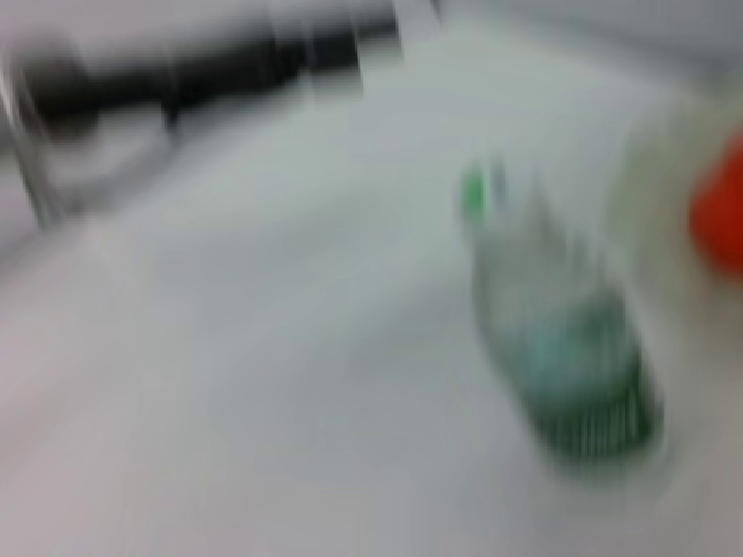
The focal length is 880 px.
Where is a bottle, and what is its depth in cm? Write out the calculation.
Location: (556, 331)
Edges: (484, 343), (613, 286)
Size in pixels = √((613 − 484)² + (343 − 286)²) = 141 px
Actual size ≈ 5.4 cm
Distance = focal length × actual size / size in pixels = 880 × 5.4 / 141 = 33.7 cm
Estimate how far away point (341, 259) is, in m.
0.611
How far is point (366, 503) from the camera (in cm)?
44.1
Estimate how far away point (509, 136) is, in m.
0.658
